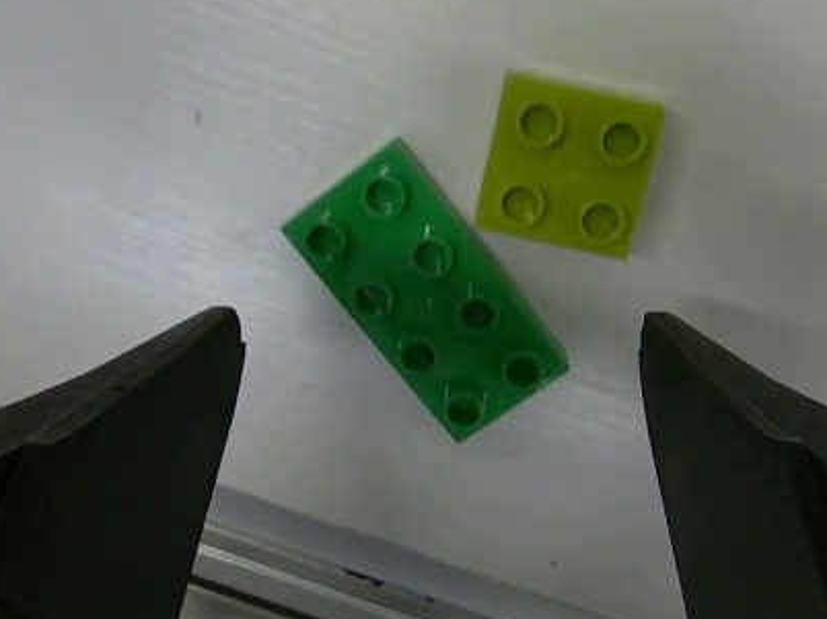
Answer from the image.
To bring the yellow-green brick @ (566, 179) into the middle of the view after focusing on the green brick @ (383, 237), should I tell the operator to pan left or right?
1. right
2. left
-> 1.
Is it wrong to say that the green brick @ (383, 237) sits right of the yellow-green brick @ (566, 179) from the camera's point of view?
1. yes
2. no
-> 1.
